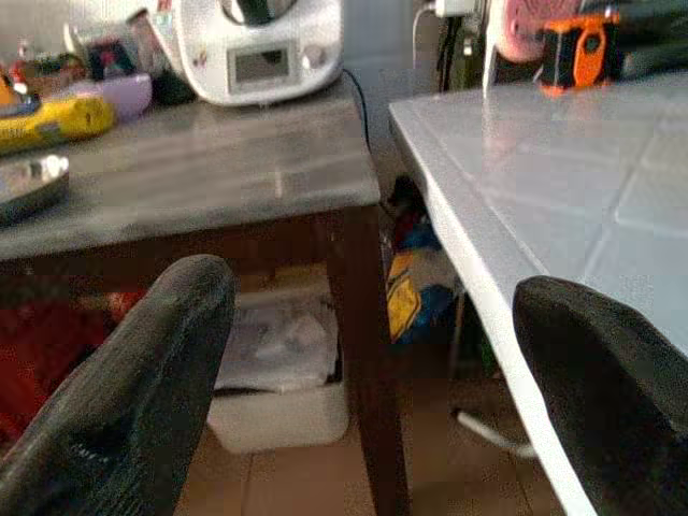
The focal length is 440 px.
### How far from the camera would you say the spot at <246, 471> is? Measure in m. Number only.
0.927

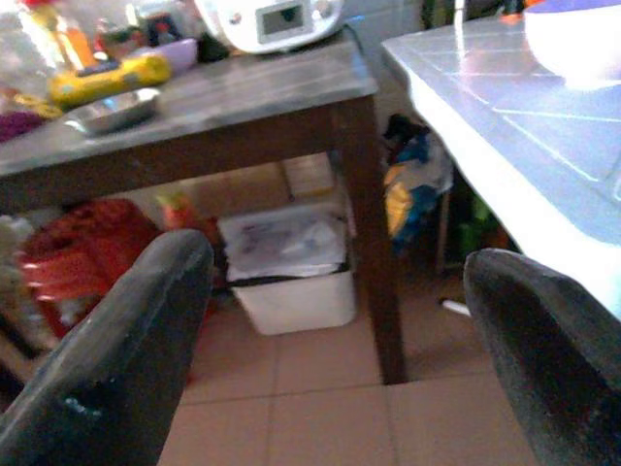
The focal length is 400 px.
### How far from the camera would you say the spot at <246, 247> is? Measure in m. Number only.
1.058

